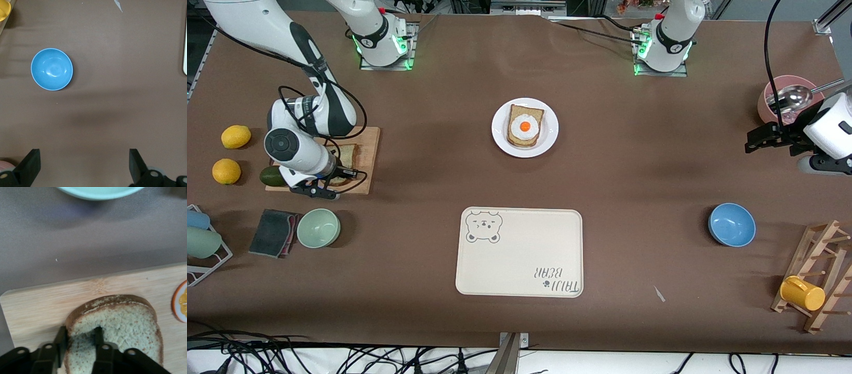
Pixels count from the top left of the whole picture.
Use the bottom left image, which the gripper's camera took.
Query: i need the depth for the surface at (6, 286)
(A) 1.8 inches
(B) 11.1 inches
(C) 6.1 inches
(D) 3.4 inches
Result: (C)
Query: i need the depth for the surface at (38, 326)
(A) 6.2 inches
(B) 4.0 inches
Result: (A)
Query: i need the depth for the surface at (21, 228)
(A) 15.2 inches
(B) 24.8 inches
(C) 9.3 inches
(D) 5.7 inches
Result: (D)
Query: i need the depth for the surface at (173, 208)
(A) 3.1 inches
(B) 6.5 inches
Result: (B)
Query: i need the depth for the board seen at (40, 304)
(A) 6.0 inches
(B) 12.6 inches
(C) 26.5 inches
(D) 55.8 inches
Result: (A)
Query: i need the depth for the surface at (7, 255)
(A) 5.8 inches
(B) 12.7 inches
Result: (A)
